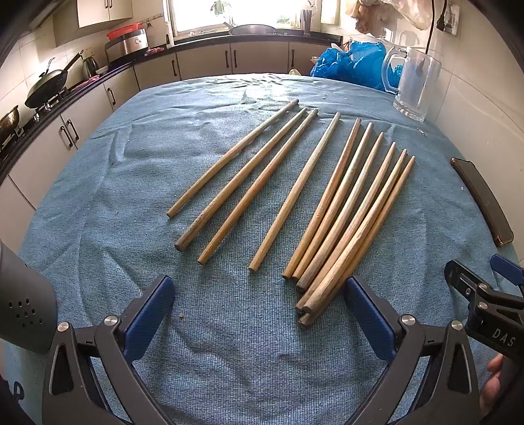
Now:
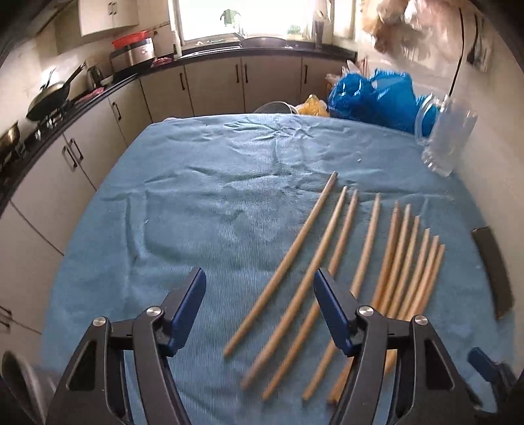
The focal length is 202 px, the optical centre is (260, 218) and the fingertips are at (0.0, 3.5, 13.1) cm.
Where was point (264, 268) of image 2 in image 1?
[220, 152]
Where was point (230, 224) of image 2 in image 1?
[197, 130]
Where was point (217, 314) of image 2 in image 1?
[170, 187]
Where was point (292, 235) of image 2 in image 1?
[248, 132]
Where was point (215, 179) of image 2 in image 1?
[190, 110]
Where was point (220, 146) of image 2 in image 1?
[199, 93]
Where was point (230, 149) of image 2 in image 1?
[207, 94]
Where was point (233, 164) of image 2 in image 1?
[208, 101]
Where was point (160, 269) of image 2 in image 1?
[131, 165]
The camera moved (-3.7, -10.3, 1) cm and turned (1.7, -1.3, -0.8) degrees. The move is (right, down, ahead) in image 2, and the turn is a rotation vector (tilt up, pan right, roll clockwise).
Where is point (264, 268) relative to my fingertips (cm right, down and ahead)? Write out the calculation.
Same point in image 1: (220, 152)
Lens distortion: small
Without the rotation = (220, 152) rotated by (-1.7, 1.3, 0.8) degrees = (226, 158)
Disparity in y = 158 - 268 = -110 px
Pixels from centre = 158 - 218 = -60 px
Depth = (focal length * move down - pixels from centre * move ahead) / disparity = (202 * (-10.3) - (-60) * 1) / (-110) = (-2080.6 - (-60)) / (-110) = -2020.6 / (-110) = 18.4 cm
Right of the camera = (x - centre x) * depth / focal length = (264 - 260) * 18.4 / 202 = 0.4 cm
Down from the camera = (y - centre y) * depth / focal length = (268 - 218) * 18.4 / 202 = 4.6 cm
From the fingertips = (right, down, depth) - fingertips = (0.4, 4.6, 18.4) - (0.0, 3.5, 13.1) = (0.4, 1.1, 5.3) cm
Would the fingertips close on that exact spot? no
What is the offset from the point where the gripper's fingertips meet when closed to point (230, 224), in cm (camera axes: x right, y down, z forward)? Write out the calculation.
Same point in image 1: (197, 130)
Lens distortion: too large to triangulate
Estimated depth ≈ 20.6 cm
Right of the camera = (x - centre x) * depth / focal length = (230 - 260) * 20.6 / 202 = -3.1 cm
Down from the camera = (y - centre y) * depth / focal length = (224 - 218) * 20.6 / 202 = 0.6 cm
From the fingertips = (right, down, depth) - fingertips = (-3.1, 0.6, 20.6) - (0.0, 3.5, 13.1) = (-3.1, -2.9, 7.5) cm
Would the fingertips close on that exact spot? no
